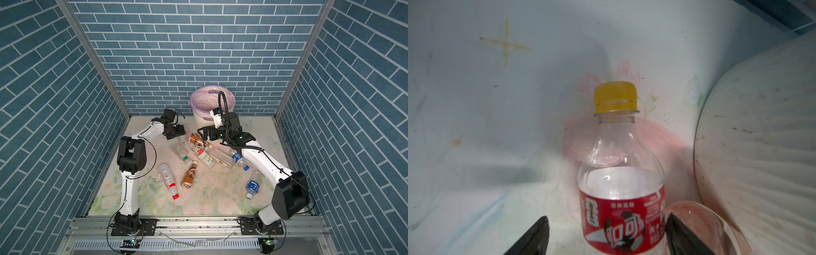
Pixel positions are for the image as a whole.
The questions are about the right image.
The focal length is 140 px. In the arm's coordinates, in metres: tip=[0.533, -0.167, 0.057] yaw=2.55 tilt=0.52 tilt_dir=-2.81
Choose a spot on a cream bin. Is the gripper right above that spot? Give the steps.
Cream bin: pixel (761, 143)
Spot straight below the gripper: (604, 222)
Offset right in the picture ≈ 0.119 m
Offset up in the picture ≈ 0.046 m
Picture right, in the arm's axes = (cos(yaw), sin(yaw)) = (cos(2.55), sin(2.55)) = (-0.830, 0.558)
Picture up, in the arm's axes = (-sin(yaw), cos(yaw)) = (-0.558, -0.830)
Move = offset right × picture right + offset up × picture up = 0.119 × (-0.830, 0.558) + 0.046 × (-0.558, -0.830) = (-0.124, 0.028) m
Goal = tip + move = (0.533, -0.167) + (-0.124, 0.028) = (0.409, -0.139) m
Length of the move = √((-0.124)² + 0.028²) = 0.127 m
Lined up (within 0.02 m)? 0.127 ≥ 0.02, so no
